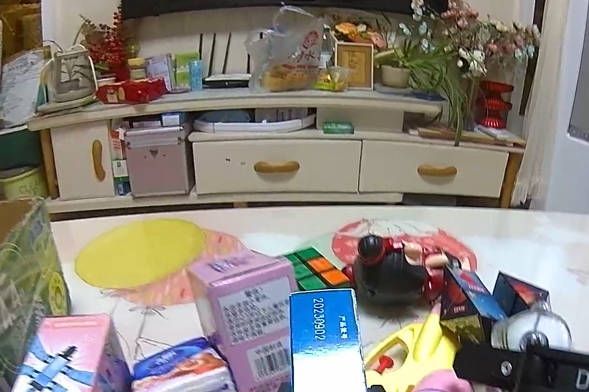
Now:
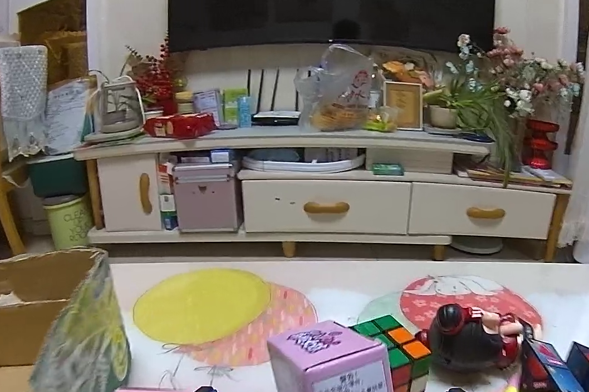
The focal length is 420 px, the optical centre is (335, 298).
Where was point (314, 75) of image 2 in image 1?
[265, 38]
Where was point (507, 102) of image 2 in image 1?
[460, 62]
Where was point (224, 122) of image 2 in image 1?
[175, 86]
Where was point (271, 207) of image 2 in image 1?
[222, 168]
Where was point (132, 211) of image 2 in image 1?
[85, 178]
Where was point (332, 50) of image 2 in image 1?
[282, 12]
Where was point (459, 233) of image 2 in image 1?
[410, 191]
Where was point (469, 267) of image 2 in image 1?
[406, 212]
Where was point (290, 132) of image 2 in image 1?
[241, 93]
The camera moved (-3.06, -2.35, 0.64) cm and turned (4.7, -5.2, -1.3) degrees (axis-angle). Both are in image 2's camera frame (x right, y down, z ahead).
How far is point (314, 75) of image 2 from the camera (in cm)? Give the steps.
Same point in image 1: (265, 38)
Lens distortion: too large to triangulate
Depth ≈ 113.2 cm
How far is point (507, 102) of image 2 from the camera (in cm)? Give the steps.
Same point in image 1: (460, 62)
Lens distortion: too large to triangulate
Depth ≈ 122.1 cm
